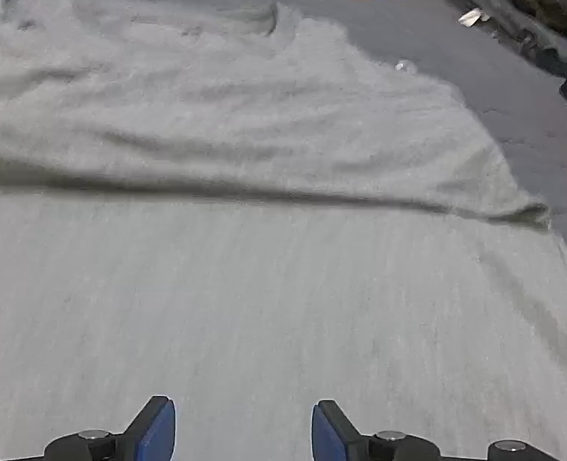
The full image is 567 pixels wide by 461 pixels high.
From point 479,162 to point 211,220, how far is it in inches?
8.26

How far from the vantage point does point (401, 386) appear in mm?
240

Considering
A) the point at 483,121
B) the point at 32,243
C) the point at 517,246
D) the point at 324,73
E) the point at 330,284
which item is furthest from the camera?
the point at 483,121

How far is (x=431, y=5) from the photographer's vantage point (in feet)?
2.749

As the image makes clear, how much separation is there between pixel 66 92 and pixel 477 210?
10.45 inches

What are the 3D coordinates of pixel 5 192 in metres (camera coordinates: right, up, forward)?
(-0.137, 0.021, 0.252)

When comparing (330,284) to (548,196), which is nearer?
(330,284)

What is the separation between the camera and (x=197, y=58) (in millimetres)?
400

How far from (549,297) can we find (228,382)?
0.745ft

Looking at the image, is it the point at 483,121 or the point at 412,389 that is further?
the point at 483,121

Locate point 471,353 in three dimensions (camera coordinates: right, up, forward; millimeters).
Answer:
(97, -61, 270)

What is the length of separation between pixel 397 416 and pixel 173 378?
3.82 inches

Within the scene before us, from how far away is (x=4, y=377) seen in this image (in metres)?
0.182

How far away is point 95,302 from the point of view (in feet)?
0.733

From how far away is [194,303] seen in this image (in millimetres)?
239

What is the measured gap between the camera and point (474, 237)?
342 mm

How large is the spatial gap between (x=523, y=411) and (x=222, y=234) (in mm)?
177

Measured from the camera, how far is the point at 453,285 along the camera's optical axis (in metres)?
0.305

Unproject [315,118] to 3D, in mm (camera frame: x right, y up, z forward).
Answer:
(21, 74, 363)

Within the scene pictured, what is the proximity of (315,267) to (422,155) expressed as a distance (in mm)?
140

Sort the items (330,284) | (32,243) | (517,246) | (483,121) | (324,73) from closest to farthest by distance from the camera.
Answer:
1. (32,243)
2. (330,284)
3. (517,246)
4. (324,73)
5. (483,121)

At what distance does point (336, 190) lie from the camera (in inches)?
12.59

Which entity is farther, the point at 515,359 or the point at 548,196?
the point at 548,196
